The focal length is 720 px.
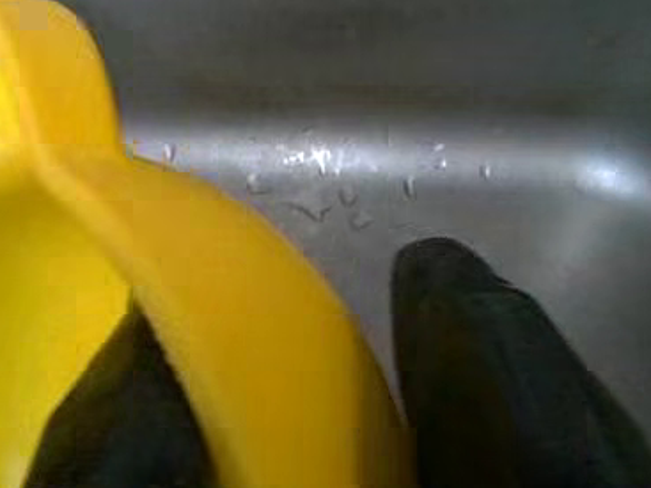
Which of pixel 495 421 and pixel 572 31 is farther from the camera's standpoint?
pixel 572 31

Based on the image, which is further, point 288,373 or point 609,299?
point 609,299

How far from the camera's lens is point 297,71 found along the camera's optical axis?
0.905ft

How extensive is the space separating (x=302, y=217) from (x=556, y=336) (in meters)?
0.230

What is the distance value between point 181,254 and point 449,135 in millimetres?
246

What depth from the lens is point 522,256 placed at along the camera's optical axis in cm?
30.0

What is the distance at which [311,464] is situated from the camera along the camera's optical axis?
64 millimetres

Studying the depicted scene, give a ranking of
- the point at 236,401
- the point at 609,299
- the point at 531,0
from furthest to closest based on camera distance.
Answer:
1. the point at 609,299
2. the point at 531,0
3. the point at 236,401

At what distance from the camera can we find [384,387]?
78 mm

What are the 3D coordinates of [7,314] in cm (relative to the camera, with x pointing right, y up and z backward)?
(-6.0, -1.3, -12.8)

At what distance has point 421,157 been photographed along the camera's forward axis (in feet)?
0.996

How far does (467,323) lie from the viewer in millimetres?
75

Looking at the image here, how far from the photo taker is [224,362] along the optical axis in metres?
0.061

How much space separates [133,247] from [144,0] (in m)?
0.212

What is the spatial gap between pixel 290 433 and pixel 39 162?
0.035 meters

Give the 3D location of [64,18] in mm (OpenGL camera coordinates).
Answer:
(-37, 32, -96)

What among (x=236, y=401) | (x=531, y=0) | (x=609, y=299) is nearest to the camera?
(x=236, y=401)

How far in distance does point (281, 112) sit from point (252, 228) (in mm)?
220

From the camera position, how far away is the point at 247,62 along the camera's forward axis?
27.2 cm

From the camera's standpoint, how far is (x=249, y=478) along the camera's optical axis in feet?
0.192

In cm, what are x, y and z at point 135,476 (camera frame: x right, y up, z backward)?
(-1.6, -1.9, -5.7)

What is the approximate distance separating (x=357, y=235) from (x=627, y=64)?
0.385 feet

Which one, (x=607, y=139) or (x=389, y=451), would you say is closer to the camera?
(x=389, y=451)
